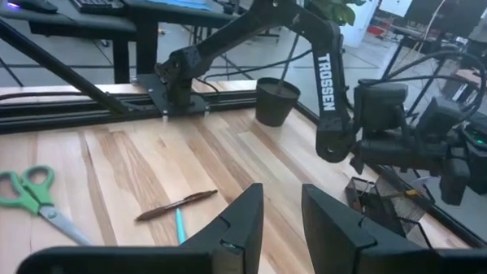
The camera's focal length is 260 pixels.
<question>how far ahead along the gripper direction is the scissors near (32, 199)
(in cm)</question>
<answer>22.4 cm</answer>
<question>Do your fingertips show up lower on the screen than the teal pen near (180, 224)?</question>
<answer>No</answer>
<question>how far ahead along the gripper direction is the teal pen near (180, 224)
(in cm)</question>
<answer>23.8 cm</answer>
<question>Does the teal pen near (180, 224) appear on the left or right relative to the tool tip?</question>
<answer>Left</answer>
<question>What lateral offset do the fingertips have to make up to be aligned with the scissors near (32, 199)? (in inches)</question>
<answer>13.0 in left</answer>
